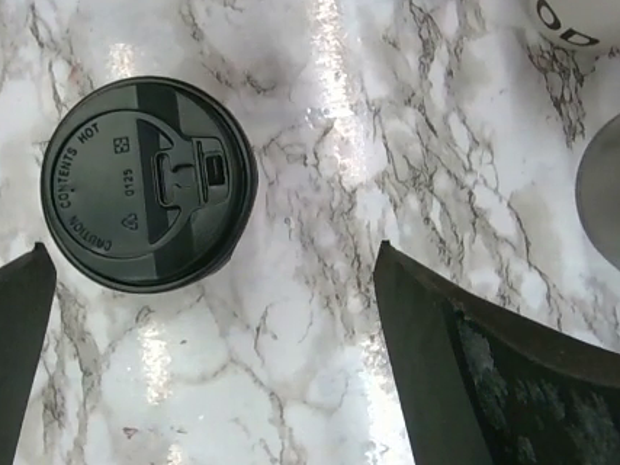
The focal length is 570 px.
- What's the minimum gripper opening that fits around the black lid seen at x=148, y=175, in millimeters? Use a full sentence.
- The black lid seen at x=148, y=175 is approximately 86 millimeters in width.
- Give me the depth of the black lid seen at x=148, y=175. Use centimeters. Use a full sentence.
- The black lid seen at x=148, y=175 sits 22.5 centimeters from the camera.
